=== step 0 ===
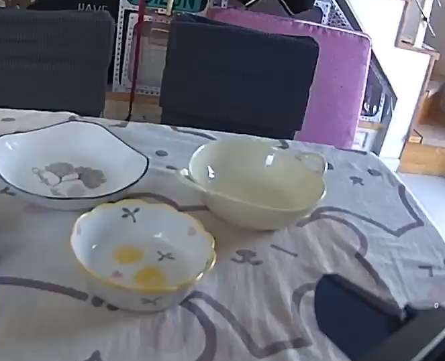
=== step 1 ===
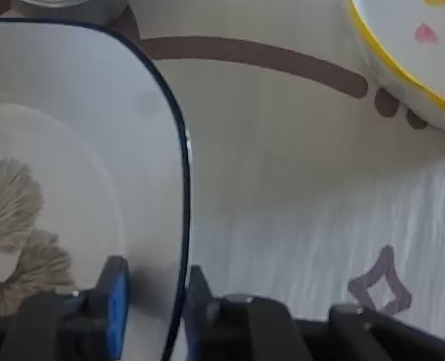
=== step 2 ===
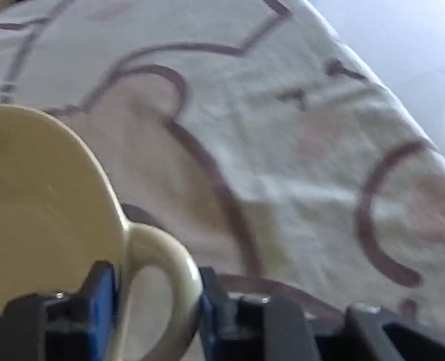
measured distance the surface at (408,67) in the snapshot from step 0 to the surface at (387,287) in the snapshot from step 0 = 214 centimetres.
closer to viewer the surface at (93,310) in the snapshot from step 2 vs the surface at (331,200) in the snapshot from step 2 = The surface at (93,310) in the snapshot from step 2.
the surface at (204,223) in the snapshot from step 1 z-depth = 20 centimetres.
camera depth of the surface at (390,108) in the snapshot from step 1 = 22 centimetres.
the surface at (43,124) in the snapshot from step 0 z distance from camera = 77 centimetres.
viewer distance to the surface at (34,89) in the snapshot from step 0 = 113 centimetres.
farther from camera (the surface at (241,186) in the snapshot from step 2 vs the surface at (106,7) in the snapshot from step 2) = The surface at (106,7) in the snapshot from step 2.
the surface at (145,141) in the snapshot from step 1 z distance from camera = 14 centimetres.
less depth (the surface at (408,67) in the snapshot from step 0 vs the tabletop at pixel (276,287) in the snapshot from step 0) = The tabletop at pixel (276,287) in the snapshot from step 0.
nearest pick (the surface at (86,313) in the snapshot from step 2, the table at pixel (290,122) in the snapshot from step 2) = The surface at (86,313) in the snapshot from step 2.
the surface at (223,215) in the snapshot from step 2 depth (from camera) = 31 centimetres.
